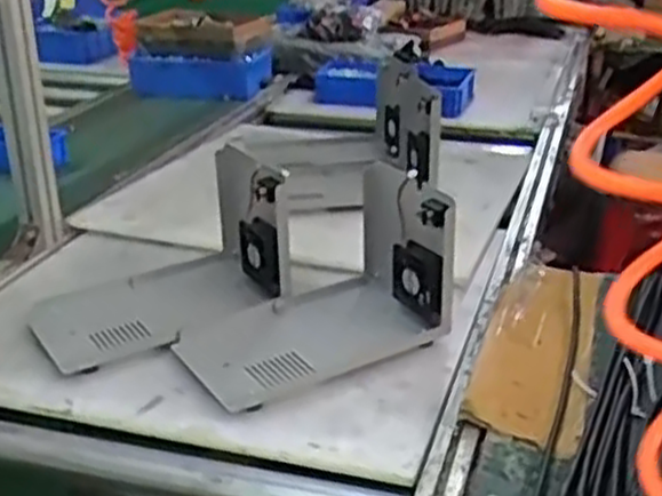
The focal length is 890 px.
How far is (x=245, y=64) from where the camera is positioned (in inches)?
74.12

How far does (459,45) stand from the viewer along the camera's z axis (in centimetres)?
229.6

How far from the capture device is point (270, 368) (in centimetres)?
94.2

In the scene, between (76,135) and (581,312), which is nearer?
(581,312)

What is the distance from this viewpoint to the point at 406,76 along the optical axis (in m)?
1.438

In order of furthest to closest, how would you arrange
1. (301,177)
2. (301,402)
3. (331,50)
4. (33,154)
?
(331,50), (301,177), (33,154), (301,402)

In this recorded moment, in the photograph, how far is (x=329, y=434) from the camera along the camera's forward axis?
0.869m

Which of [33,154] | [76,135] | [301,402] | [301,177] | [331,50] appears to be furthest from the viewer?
[331,50]

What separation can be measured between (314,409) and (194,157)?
84.2 centimetres

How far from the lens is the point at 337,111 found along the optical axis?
1888mm

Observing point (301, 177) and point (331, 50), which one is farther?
point (331, 50)

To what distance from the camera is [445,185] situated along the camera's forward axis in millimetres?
1517

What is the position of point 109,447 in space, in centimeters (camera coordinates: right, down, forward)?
(-21.6, 19.4, 87.8)

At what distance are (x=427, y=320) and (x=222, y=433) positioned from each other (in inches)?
10.96

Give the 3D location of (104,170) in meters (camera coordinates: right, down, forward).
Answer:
(-0.378, -0.129, 1.509)

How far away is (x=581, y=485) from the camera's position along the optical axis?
29.55 inches

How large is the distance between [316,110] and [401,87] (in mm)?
529

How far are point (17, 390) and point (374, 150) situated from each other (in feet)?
2.632

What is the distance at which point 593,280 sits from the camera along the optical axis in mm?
1133

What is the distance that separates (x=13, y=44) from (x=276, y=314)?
473 mm

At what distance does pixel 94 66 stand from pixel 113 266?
1.111 metres

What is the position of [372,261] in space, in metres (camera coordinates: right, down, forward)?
(0.051, 0.016, 1.112)
